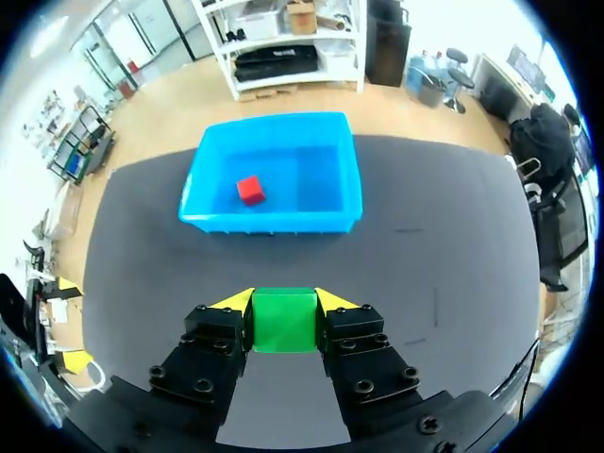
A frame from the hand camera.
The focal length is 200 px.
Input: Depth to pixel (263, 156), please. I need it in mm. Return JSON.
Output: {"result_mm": 333}
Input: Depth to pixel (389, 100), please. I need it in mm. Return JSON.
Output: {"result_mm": 1307}
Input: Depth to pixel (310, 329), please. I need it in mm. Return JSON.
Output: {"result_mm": 89}
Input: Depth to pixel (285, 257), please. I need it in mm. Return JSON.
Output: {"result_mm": 270}
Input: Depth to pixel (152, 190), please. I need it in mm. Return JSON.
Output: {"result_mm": 355}
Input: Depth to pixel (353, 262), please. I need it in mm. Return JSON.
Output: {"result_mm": 253}
